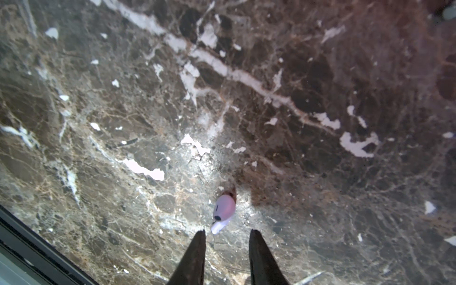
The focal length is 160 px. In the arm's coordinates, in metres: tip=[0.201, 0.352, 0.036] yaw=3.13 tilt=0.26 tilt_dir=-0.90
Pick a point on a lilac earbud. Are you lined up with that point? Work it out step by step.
Lilac earbud: at (225, 204)
Spot straight below the gripper: (227, 225)
Gap right in the image ~ -0.001 m
Gap up in the image ~ 0.013 m
Image right, in the arm's axes = (cos(yaw), sin(yaw)) = (cos(3.13), sin(3.13)) = (-1.000, 0.012)
Image up, in the arm's axes = (-sin(yaw), cos(yaw)) = (-0.012, -1.000)
Move = gap right * image right + gap up * image up = -0.001 * (-1.000, 0.012) + 0.013 * (-0.012, -1.000) = (0.001, -0.013) m
New position = tip + move = (0.201, 0.352) + (0.001, -0.013) = (0.202, 0.339) m
Length of the move = sqrt(0.001**2 + (-0.013)**2) = 0.013 m
Lined up (within 0.02 m)? 0.013 < 0.02, so yes
